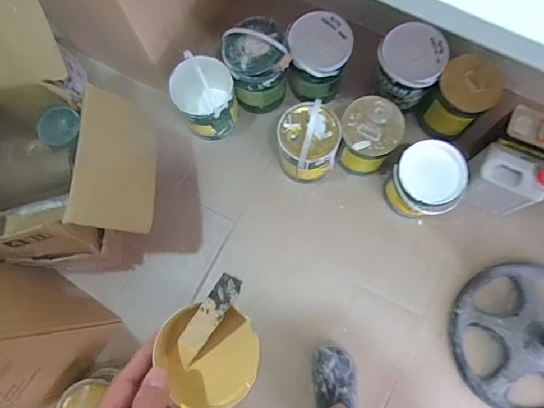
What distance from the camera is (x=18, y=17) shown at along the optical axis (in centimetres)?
95.9

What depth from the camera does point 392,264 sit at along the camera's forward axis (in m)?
1.198

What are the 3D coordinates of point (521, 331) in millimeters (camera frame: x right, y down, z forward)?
(642, 328, 1079)

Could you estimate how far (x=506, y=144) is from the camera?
108.1cm

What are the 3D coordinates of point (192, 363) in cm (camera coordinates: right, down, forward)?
(-6.7, 13.5, 36.0)

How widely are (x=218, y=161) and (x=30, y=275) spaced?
0.575 metres

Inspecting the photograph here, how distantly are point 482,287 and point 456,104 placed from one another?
499 mm

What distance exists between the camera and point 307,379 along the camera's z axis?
3.832 ft

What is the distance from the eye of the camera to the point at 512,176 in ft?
3.430

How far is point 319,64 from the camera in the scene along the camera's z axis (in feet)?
3.760

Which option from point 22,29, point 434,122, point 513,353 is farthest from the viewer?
point 434,122

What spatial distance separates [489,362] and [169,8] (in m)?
1.244

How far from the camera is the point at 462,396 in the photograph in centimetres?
110.9

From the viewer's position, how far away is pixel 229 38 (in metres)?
1.160

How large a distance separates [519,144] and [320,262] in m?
0.602

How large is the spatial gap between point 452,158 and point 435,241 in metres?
0.252

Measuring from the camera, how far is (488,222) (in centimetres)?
124.6

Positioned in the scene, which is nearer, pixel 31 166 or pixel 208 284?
pixel 31 166

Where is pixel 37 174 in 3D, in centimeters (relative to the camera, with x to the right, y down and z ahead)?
(-56.9, -7.1, 104.9)

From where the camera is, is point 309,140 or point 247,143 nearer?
point 309,140

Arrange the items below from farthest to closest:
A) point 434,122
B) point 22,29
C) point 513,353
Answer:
point 434,122 > point 513,353 > point 22,29

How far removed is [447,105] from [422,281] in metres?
0.478

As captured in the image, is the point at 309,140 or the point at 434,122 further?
the point at 434,122
